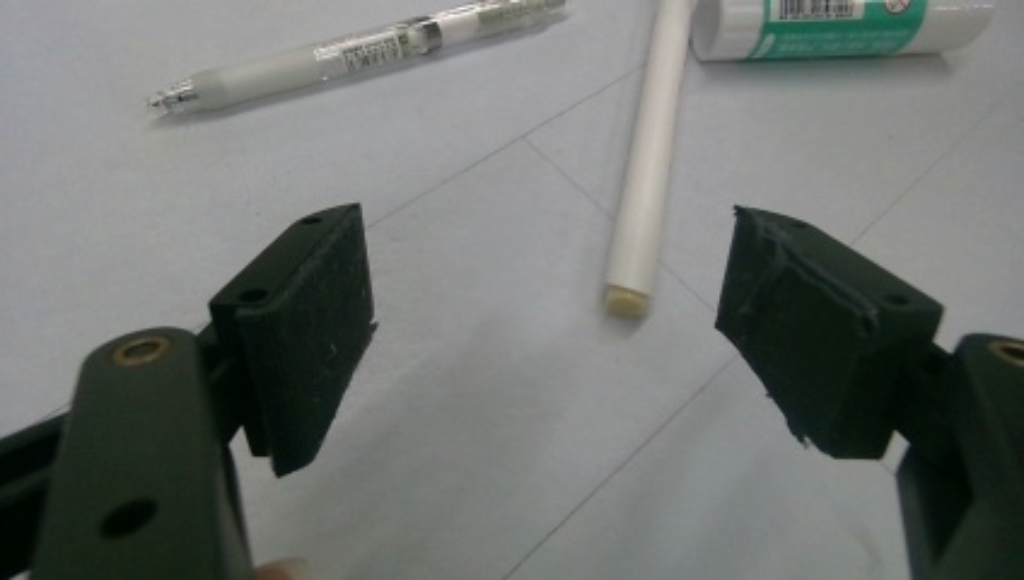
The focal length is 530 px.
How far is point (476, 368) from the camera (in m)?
0.131
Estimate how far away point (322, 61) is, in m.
0.174
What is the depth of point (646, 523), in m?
0.114
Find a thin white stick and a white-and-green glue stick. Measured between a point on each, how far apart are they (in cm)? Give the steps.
Thin white stick: at (648, 155), depth ≈ 16.2 cm
White-and-green glue stick: at (839, 27), depth ≈ 17.6 cm
Offset in the image plane ≈ 8.3 cm
Depth offset = 17.6 - 16.2 = 1.4 cm
Distance = √(offset in the image plane² + depth offset²) = √(8.3² + 1.4²) = 8.4 cm
